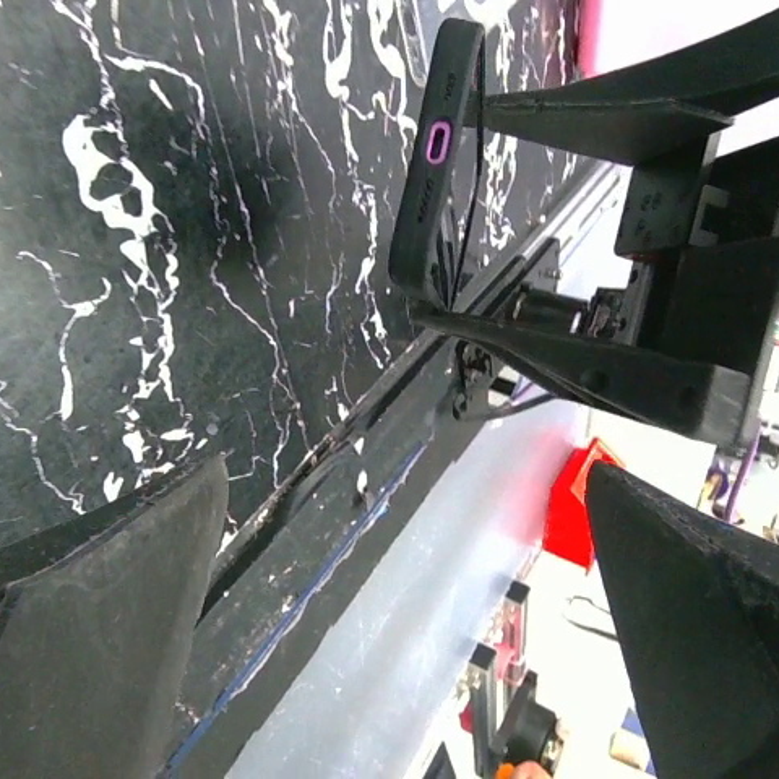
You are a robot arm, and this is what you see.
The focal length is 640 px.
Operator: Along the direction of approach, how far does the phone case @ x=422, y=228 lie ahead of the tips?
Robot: 5.9cm
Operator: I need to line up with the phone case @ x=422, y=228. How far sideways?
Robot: 0.4cm to the right
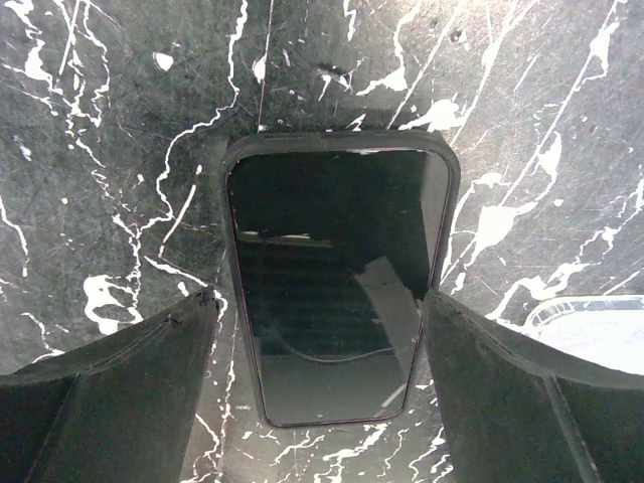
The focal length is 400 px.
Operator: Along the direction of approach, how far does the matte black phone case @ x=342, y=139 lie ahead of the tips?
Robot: 1.9cm
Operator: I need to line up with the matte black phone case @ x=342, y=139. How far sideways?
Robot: 0.7cm to the right
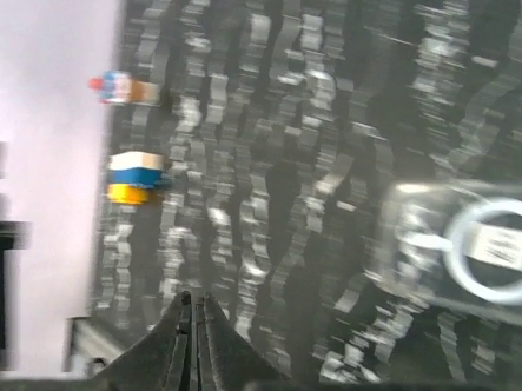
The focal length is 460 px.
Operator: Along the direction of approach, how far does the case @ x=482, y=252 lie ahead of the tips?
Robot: 8.9cm
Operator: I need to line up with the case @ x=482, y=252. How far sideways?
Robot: 16.7cm to the right
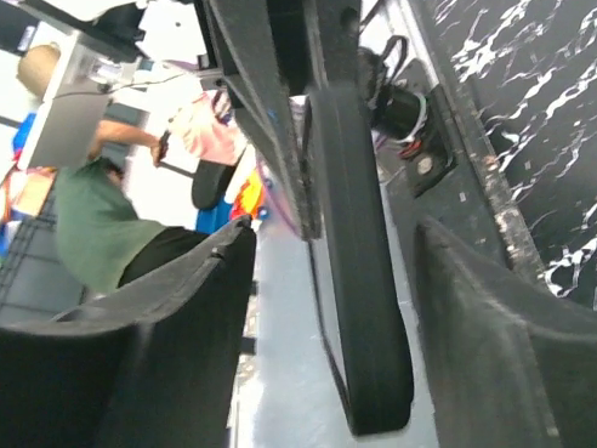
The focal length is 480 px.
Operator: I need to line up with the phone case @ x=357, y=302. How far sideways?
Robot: 0.5cm to the right
